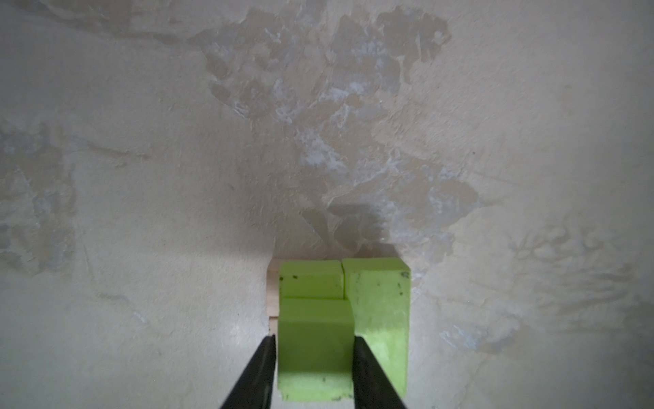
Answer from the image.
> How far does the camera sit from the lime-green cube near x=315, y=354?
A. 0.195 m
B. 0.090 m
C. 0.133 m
B
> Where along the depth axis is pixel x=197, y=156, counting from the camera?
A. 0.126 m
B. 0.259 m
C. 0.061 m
A
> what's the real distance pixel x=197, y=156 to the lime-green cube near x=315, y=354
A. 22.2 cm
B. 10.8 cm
B
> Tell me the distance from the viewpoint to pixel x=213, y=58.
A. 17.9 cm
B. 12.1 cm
B
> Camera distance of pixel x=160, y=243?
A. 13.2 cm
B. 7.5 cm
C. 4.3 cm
A
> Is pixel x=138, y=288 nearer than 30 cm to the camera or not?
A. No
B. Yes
B
